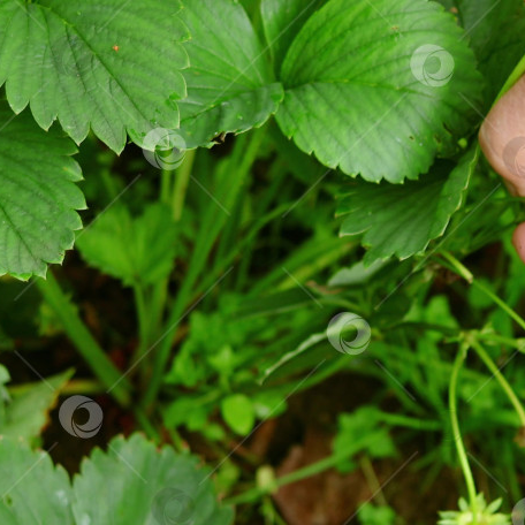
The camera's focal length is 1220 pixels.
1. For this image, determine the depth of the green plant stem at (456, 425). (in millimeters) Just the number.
341
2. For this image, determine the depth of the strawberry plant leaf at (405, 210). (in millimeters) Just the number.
328
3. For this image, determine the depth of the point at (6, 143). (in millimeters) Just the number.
309
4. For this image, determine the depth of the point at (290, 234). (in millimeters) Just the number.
491
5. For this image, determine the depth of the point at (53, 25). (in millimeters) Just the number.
300
